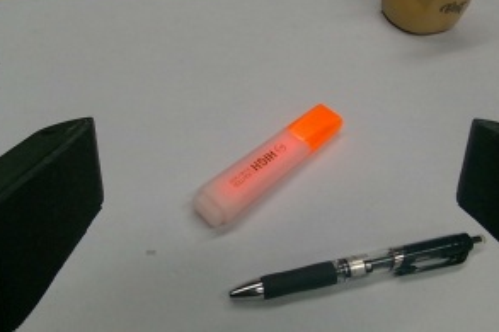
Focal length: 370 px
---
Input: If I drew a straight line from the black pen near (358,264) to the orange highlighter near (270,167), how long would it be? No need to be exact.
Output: 7 cm
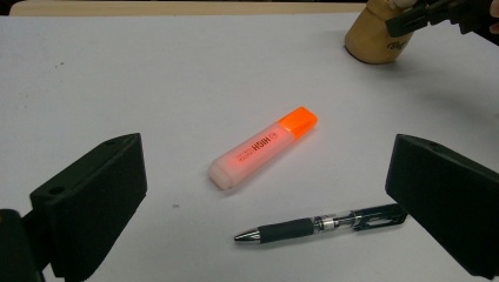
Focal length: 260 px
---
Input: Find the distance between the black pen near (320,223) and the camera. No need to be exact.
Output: 18 cm
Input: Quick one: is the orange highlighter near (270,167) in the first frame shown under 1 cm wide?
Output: no
